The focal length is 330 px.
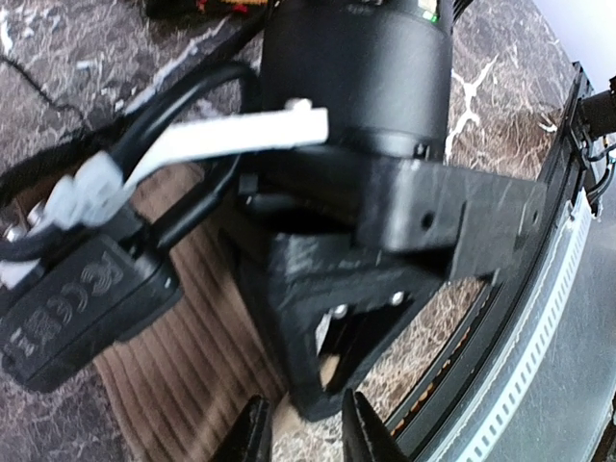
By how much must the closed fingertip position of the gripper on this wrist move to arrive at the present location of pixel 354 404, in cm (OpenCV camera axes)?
(1.2, -0.8, -1.3)

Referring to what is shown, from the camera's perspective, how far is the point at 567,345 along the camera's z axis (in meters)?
0.264

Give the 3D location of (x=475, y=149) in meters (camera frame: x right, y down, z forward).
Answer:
(0.137, -0.064, 0.227)

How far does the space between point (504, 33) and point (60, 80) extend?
433 millimetres

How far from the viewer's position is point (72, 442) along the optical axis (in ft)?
0.352

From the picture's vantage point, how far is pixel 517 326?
22.5 cm

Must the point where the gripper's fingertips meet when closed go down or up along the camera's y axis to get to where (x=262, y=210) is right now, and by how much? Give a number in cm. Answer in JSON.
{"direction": "up", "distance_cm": 5.9}

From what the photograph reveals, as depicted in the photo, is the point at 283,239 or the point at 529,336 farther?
the point at 529,336

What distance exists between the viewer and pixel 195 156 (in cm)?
5.4

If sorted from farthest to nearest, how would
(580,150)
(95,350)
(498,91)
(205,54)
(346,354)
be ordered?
(580,150) > (498,91) > (205,54) > (346,354) > (95,350)

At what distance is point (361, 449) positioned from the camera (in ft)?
0.208

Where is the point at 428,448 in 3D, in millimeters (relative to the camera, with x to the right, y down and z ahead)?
(88, 148, 181)

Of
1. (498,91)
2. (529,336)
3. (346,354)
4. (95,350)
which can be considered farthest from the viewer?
(498,91)

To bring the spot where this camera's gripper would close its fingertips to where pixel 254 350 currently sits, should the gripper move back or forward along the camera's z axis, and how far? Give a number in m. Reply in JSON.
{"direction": "forward", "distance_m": 0.054}

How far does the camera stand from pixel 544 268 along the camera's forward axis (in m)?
0.250

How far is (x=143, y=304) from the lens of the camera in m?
0.062

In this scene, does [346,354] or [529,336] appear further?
[529,336]

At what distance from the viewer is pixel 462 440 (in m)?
0.191

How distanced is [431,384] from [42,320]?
211mm

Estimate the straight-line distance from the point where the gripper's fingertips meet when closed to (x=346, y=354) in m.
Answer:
0.028

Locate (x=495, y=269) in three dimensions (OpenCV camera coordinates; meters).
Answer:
(0.042, 0.008, 0.062)

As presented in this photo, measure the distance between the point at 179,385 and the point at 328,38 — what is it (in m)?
0.144

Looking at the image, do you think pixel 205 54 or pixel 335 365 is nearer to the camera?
pixel 335 365

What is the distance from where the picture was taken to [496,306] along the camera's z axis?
21.8 centimetres

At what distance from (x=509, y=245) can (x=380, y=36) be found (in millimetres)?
54

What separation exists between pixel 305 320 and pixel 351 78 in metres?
0.057

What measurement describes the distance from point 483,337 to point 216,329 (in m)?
0.189
